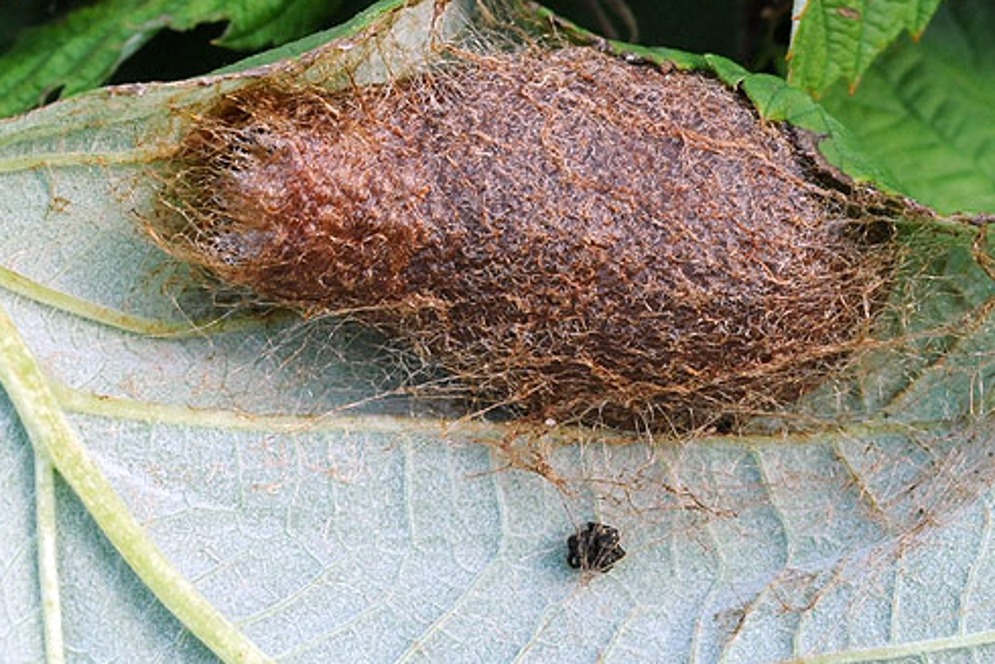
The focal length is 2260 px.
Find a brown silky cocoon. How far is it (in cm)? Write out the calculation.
Pixel: (547, 230)
Edges: (175, 169), (882, 291)
Size in pixels = √((882 - 175)² + (291 - 169)²) = 717 px
True size ≈ 3.9 cm
Distance = focal length · true size / size in pixels = 2260 · 3.9 / 717 = 12.3 cm
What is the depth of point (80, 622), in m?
0.12
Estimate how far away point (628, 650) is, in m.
0.13
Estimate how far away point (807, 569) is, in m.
0.13
